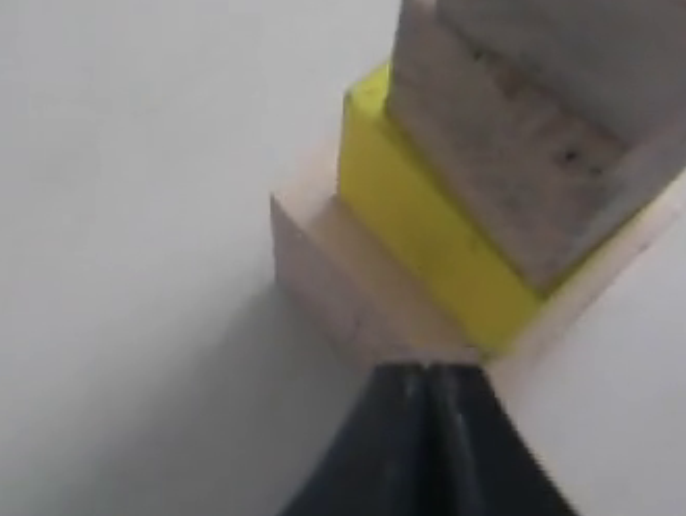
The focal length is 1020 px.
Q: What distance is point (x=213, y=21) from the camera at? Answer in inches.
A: About 14.6 in
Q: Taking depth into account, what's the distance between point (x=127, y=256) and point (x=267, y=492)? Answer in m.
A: About 0.088 m
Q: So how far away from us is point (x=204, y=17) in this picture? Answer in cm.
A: About 37.1 cm
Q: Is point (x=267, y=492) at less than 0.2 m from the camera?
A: No
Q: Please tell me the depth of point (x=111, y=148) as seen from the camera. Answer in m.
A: About 0.355 m
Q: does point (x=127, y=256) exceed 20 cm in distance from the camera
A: Yes
